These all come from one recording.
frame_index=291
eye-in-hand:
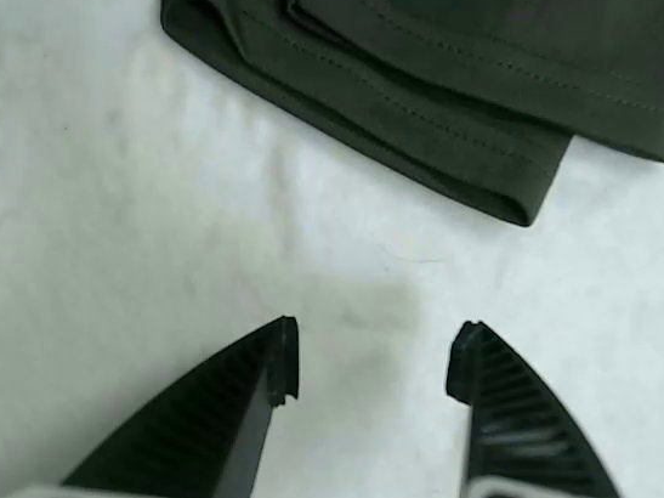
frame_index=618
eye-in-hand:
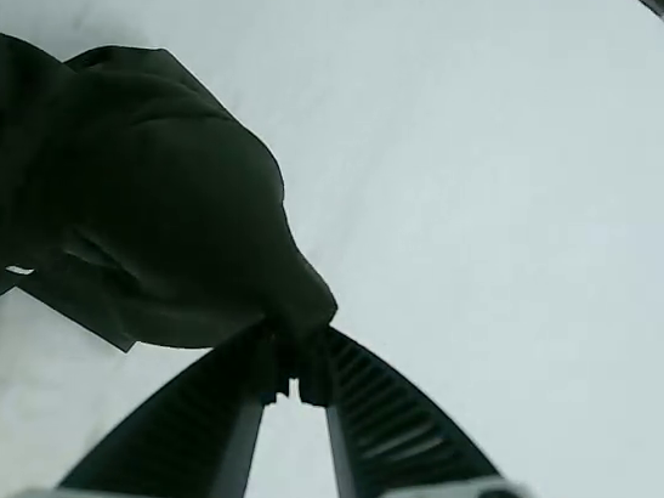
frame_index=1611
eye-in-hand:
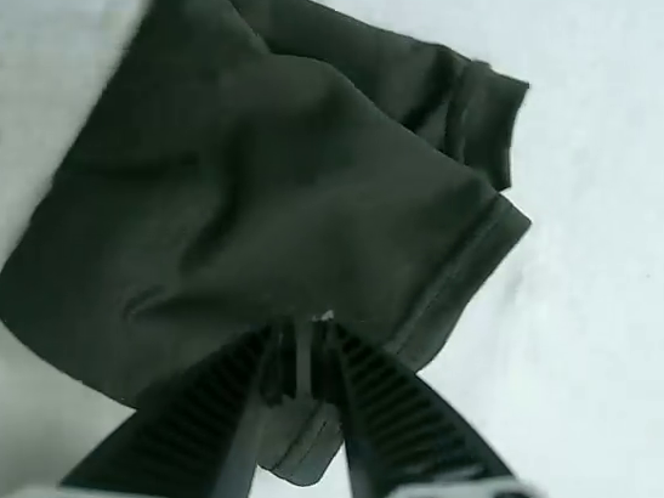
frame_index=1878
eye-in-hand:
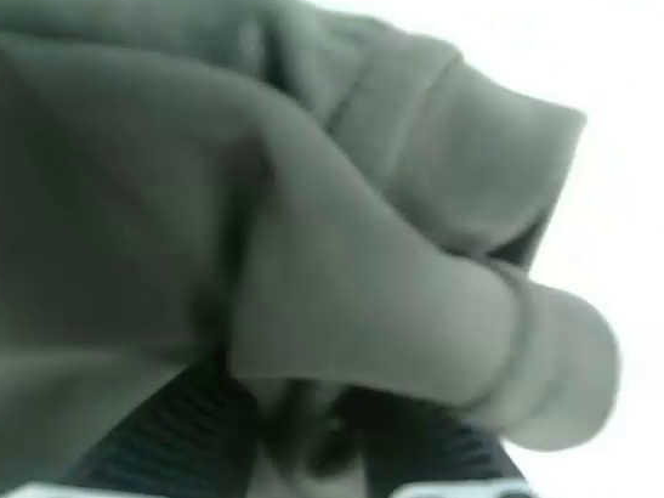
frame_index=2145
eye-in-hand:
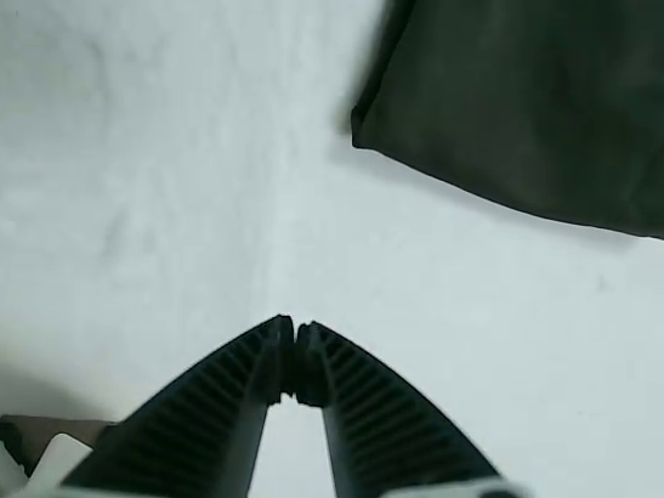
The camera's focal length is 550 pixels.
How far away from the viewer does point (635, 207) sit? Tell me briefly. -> About 24.8 cm from the camera.
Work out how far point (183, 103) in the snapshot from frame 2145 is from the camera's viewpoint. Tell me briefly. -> Looks like 23.3 cm.
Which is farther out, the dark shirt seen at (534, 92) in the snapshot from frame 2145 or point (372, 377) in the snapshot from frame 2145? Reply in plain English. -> The dark shirt seen at (534, 92) in the snapshot from frame 2145.
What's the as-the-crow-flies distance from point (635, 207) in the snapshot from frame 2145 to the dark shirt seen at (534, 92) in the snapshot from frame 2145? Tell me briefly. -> Approximately 6.9 cm.
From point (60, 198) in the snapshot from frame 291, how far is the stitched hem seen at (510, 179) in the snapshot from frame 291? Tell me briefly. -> Somewhere around 12.0 cm.
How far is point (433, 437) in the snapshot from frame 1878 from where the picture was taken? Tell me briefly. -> Somewhere near 9.5 cm.
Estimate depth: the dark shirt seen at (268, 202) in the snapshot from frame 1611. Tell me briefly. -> 23.1 cm from the camera.
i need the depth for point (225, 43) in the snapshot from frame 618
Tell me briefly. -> Approximately 31.9 cm.
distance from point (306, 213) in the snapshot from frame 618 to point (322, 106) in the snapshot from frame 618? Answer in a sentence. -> I get 6.7 cm.
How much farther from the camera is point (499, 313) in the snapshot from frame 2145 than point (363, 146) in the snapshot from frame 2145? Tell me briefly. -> Something like 3.8 cm.
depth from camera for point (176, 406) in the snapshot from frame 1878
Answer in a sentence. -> The camera is 10.0 cm from point (176, 406) in the snapshot from frame 1878.
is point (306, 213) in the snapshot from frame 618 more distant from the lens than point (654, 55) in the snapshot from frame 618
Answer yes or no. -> No.
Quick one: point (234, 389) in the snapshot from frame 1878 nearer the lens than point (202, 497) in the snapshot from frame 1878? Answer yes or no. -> No.
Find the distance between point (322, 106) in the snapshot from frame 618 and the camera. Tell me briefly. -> About 33.8 cm from the camera.
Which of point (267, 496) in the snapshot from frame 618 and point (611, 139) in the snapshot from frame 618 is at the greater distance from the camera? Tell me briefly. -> Point (611, 139) in the snapshot from frame 618.
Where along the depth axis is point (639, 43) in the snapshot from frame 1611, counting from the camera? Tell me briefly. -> Roughly 25.9 cm.
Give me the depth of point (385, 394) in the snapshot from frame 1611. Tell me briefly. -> Looks like 10.6 cm.
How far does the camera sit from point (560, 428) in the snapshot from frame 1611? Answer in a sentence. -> The camera is 25.6 cm from point (560, 428) in the snapshot from frame 1611.
